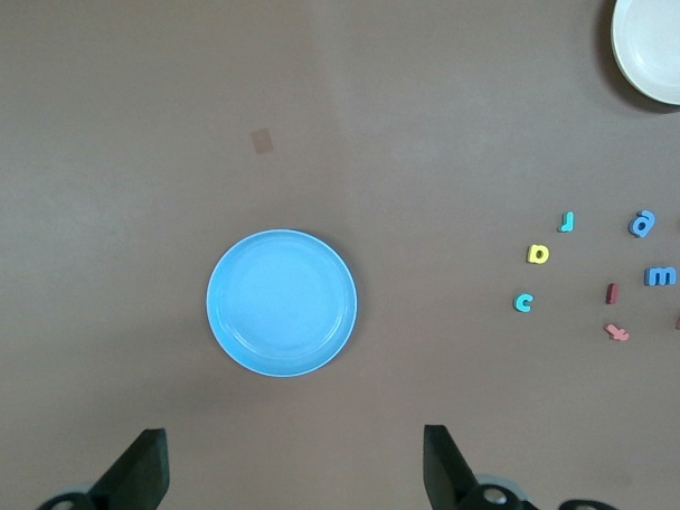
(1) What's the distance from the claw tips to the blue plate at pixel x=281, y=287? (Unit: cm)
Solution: 42.7 centimetres
